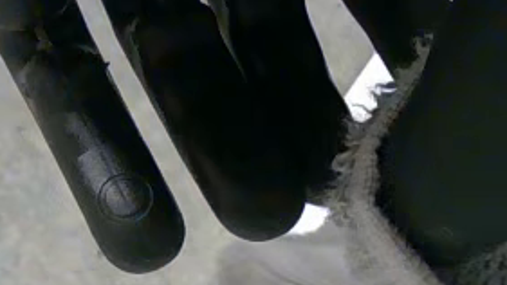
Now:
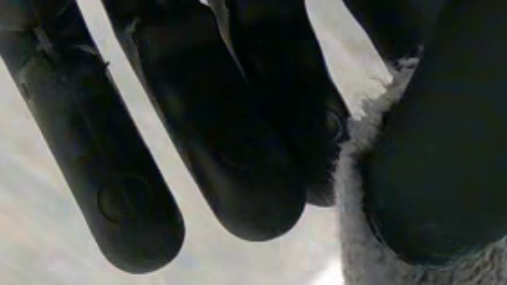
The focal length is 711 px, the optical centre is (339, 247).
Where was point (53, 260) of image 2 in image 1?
out of view
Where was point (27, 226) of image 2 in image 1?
out of view
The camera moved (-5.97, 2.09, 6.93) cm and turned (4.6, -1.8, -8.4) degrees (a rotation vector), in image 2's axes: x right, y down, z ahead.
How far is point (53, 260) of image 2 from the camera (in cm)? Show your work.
In image 1: out of view, so can't triangulate
Depth: about 52.0 cm
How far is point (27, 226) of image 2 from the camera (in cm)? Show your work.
In image 1: out of view, so can't triangulate
Depth: about 51.3 cm
